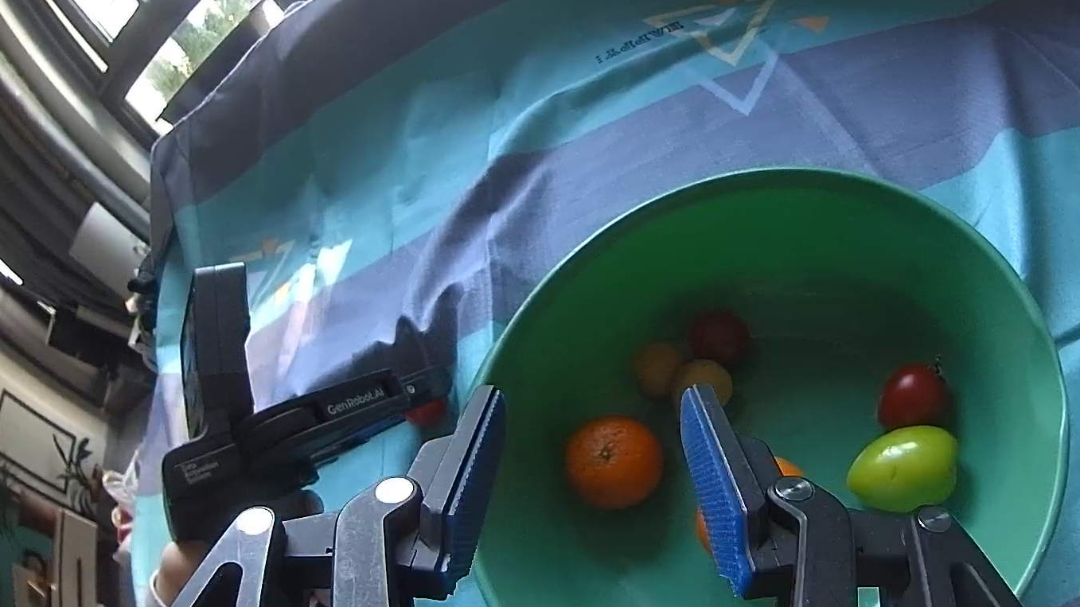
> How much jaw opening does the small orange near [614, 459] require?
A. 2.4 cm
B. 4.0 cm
B. 4.0 cm
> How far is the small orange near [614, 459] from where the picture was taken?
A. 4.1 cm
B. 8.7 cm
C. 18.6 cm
C. 18.6 cm
